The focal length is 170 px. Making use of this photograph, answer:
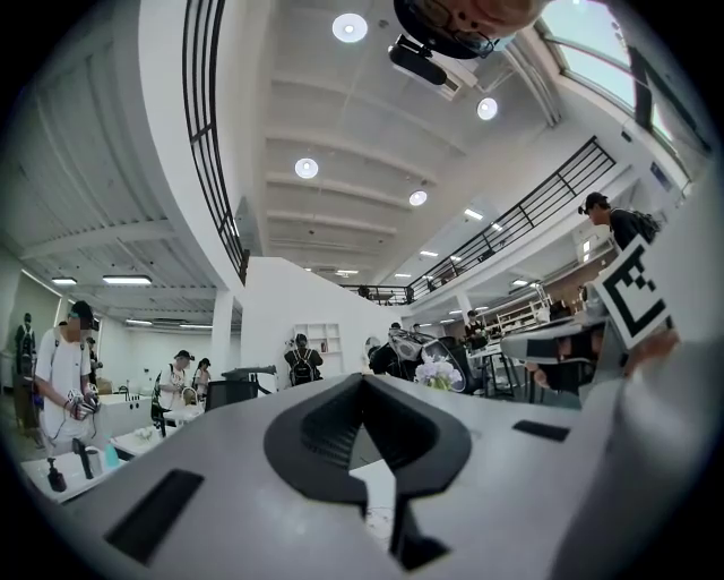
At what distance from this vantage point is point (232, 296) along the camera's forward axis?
2739 millimetres

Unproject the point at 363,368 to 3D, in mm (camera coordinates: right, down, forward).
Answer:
(60, 1823, 3714)

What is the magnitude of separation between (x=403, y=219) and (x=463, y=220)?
260.1 centimetres

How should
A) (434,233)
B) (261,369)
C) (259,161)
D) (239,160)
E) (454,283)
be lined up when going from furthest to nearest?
(434,233) → (454,283) → (259,161) → (239,160) → (261,369)

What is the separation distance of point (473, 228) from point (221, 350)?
9.402 metres

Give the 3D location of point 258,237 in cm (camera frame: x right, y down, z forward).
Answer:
(-348.9, -177.3, 519.0)

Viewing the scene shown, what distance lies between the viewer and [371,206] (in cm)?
651.8

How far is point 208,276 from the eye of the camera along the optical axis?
2130 millimetres

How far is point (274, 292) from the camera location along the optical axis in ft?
12.598

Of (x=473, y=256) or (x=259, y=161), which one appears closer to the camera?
(x=259, y=161)

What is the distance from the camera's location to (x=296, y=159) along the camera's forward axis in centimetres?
426.2

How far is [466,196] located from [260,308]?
6.929 m

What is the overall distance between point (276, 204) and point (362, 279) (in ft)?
20.947

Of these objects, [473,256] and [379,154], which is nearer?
[379,154]

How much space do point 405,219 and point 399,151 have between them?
10.789 ft

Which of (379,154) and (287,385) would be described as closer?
(287,385)

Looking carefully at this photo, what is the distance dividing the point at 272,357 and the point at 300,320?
103.3cm

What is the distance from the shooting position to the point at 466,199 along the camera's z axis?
481.6 cm

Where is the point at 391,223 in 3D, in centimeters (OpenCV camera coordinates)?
(142.7, -303.3, 754.2)

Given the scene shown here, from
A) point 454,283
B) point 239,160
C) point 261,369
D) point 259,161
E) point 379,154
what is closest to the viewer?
point 261,369

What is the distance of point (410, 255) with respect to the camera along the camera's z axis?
761.2 centimetres

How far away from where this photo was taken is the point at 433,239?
6857 millimetres

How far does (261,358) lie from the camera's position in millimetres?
3156
